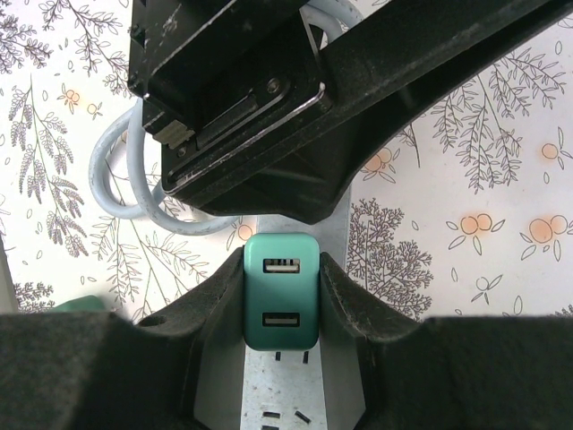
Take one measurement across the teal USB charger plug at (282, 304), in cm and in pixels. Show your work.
Real size ≈ 3.9 cm
Opposite edges: (282, 233), (282, 350)
Size in pixels = 350 − 233 = 117 px
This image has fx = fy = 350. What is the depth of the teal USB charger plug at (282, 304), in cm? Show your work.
Depth = focal length × real size / size in pixels = 350 × 3.9 / 117 = 11.7 cm
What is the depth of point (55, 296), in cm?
20.0
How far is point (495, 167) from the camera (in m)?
0.19
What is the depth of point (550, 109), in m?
0.19
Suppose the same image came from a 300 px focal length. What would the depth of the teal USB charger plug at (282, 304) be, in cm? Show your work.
Depth = focal length × real size / size in pixels = 300 × 3.9 / 117 = 10.0 cm
